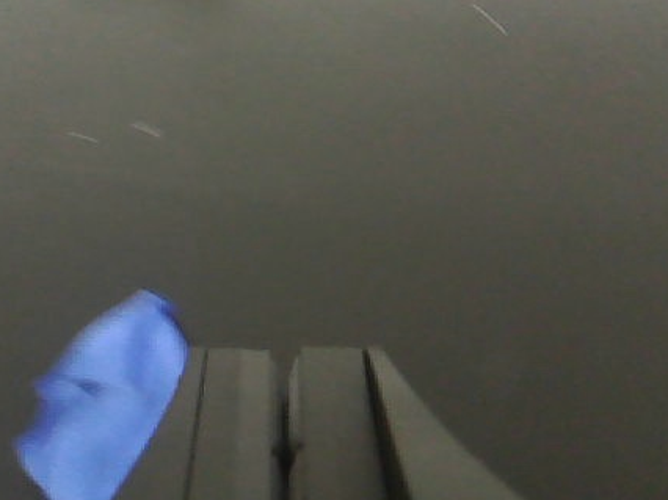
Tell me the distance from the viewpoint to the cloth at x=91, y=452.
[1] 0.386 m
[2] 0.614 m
1
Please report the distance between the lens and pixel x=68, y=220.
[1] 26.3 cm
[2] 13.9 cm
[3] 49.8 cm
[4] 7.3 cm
3
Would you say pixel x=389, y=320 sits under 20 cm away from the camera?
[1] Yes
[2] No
2
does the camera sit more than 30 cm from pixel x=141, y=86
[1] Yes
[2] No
1
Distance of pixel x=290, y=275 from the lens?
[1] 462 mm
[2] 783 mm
1
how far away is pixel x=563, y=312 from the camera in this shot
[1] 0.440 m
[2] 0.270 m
1
